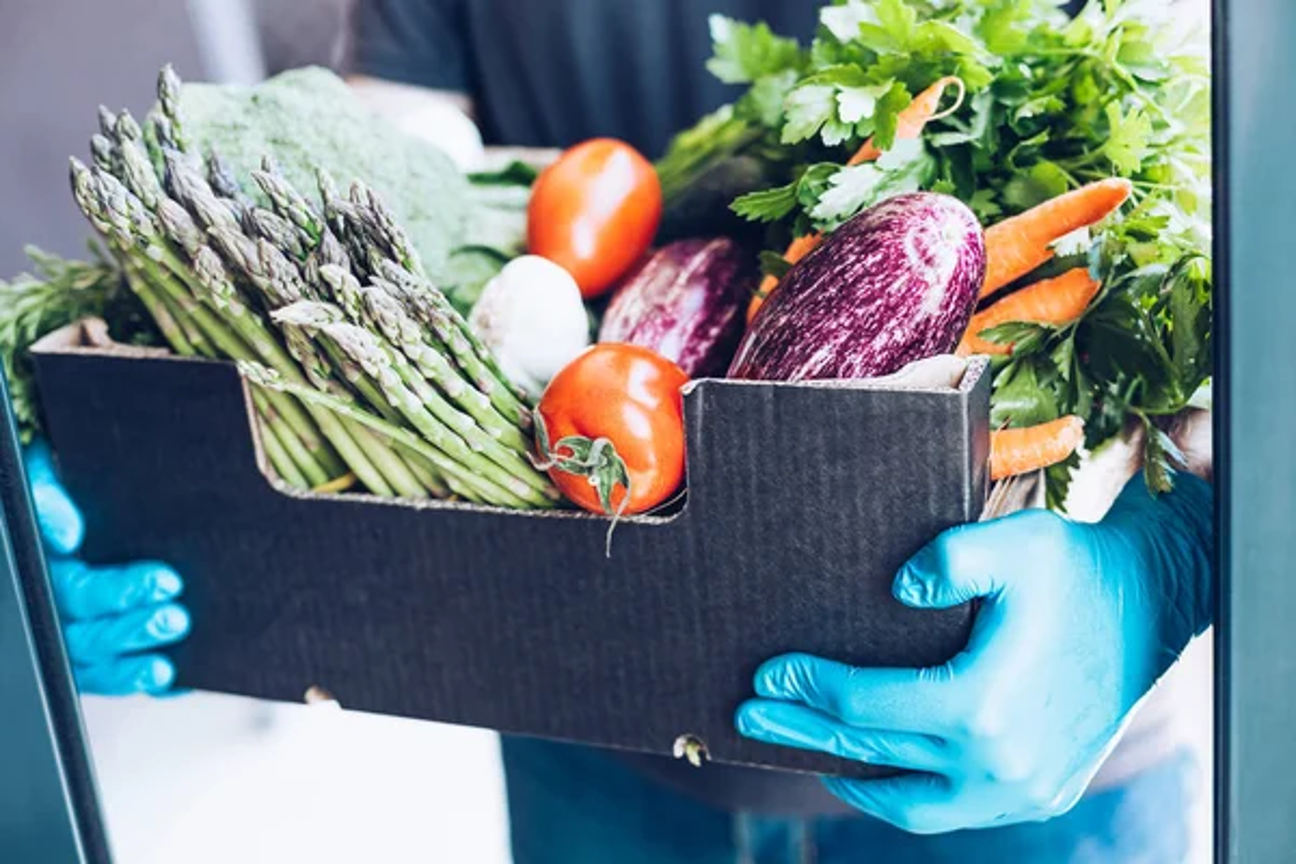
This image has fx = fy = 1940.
* **the blue latex glove near (1009, 666) width (real) (cm):** 11.8
* **the bundle of asparagus - width (cm):** 9.7
* **object length the cardboard box (cm):** 36.6
* **real distance the blue latex glove near (1009, 666) to the orange carrot near (869, 154) (cm):** 24.6
* **measured depth of the bundle of asparagus (cm):** 76.4
